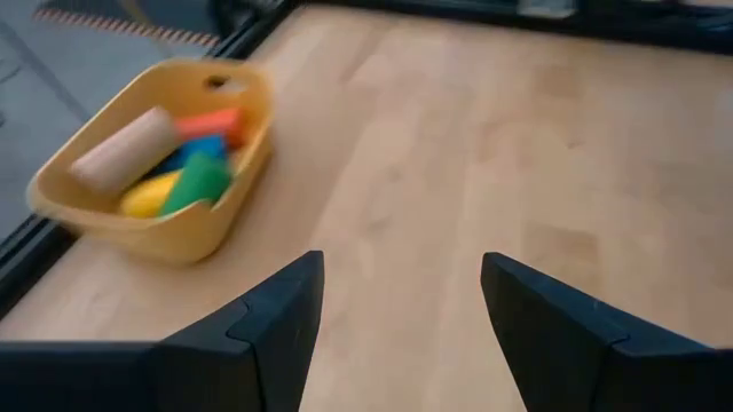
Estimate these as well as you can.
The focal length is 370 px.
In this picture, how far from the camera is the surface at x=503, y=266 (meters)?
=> 0.094
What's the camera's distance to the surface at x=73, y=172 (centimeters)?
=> 22.2
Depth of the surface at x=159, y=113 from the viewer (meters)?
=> 0.246
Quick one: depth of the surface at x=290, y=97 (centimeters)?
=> 35.9
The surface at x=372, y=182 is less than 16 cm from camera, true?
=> no
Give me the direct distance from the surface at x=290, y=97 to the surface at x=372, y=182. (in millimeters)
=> 138
